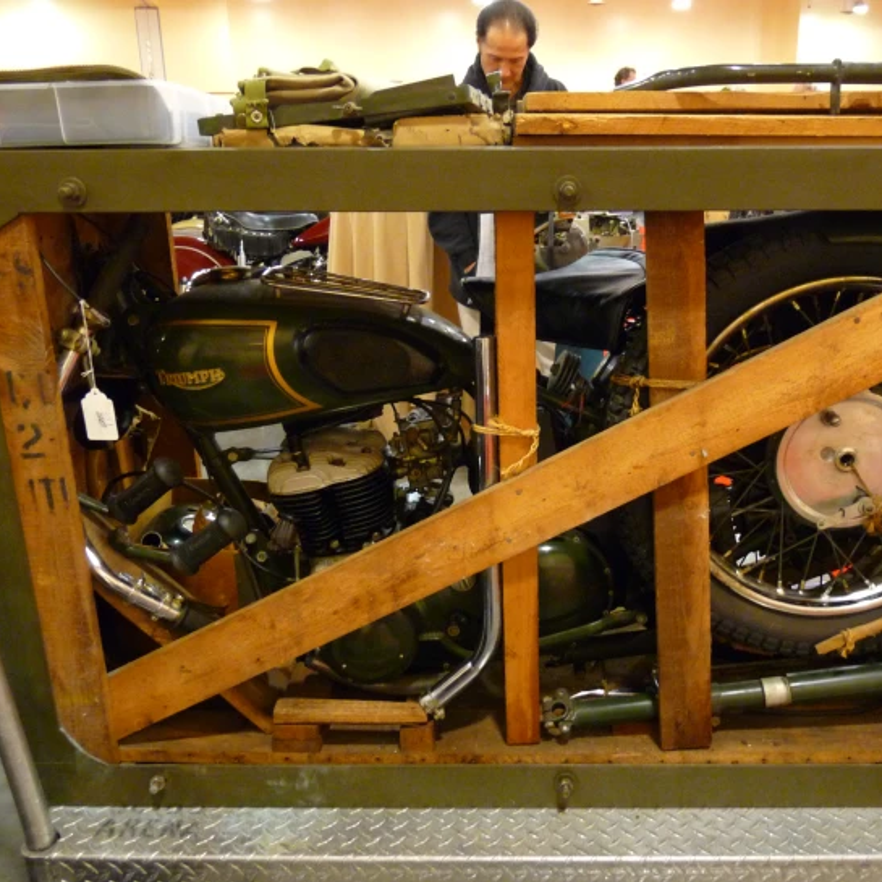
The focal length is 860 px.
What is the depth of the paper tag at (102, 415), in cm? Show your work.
Endpoints: (94, 387), (104, 442)
Physical size: about 9.7 cm
Apparent size = sqrt((104 - 94)^2 + (442 - 387)^2) = 56 px
Distance from the camera = focal length * physical size / apparent size = 860 * 9.7 / 56 = 149.0 cm
